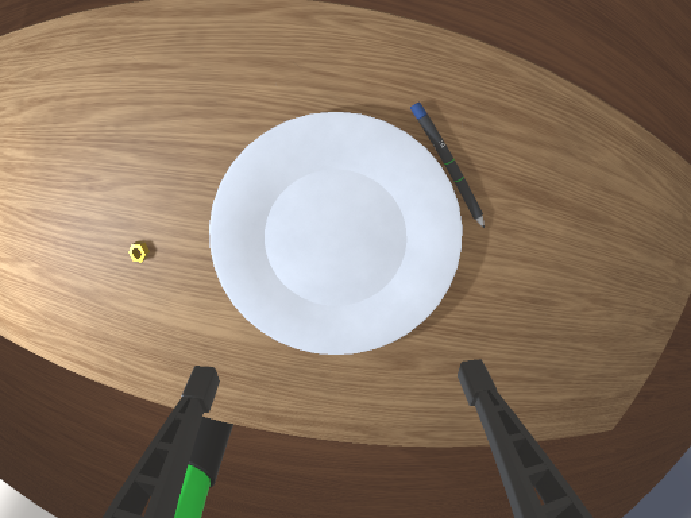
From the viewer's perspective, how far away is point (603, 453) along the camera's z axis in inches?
58.21

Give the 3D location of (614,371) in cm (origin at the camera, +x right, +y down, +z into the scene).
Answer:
(44.0, 18.4, 38.9)

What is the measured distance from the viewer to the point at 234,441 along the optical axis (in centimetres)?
124.4

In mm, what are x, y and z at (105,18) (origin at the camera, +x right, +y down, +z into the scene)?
(-255, -257, 216)

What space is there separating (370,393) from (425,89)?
335 mm

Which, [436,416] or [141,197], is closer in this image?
[141,197]

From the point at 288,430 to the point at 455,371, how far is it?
23.2 centimetres

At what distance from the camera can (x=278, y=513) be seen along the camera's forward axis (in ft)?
4.886

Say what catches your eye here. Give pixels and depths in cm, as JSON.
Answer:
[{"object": "pen", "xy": [448, 161], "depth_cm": 27.3}, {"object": "plate", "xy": [335, 234], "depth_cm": 30.1}, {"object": "nut", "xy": [142, 248], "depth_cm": 29.6}]

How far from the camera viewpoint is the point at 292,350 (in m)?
0.349

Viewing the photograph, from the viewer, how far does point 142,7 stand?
218 mm

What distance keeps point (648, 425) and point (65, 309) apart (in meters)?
3.038

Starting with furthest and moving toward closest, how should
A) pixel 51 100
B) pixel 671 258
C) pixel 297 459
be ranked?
pixel 297 459 → pixel 671 258 → pixel 51 100

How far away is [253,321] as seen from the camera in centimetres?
31.4

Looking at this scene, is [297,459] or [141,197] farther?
[297,459]

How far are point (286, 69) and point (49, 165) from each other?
306 millimetres

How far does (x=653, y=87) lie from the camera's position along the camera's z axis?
29.24 inches

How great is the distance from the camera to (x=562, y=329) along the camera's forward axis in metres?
0.352
